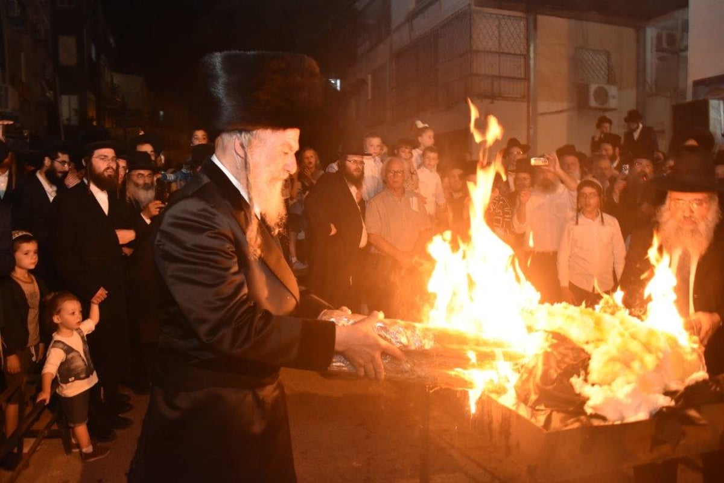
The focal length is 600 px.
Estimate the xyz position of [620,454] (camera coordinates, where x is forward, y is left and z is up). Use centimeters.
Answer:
(271, -117, -96)

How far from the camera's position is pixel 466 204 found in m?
9.23

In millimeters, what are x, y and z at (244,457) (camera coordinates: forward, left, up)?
(2271, 446, -819)

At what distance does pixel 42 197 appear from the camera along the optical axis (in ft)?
22.2

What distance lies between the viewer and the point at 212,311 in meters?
2.03

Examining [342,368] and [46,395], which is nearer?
[342,368]

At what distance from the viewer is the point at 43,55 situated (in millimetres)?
30828

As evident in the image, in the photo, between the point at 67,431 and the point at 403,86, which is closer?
the point at 67,431

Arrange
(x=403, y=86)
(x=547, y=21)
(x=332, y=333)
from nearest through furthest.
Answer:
(x=332, y=333)
(x=547, y=21)
(x=403, y=86)

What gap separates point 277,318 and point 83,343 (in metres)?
3.61

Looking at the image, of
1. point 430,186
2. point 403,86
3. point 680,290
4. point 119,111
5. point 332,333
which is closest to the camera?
point 332,333

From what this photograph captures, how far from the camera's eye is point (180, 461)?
2.24m

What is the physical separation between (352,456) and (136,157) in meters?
4.38

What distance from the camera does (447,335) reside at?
2.72 meters

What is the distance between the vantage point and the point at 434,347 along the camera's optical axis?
8.62 ft

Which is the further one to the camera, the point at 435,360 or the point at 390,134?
the point at 390,134

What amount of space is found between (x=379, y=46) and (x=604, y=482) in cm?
2324

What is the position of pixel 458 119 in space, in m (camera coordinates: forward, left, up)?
(18.52, -2.98, 3.78)

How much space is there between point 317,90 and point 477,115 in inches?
427

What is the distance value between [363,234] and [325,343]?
591 centimetres

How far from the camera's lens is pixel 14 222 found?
6.64m

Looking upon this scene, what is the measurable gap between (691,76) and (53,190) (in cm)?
1100

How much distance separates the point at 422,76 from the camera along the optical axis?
20969 millimetres
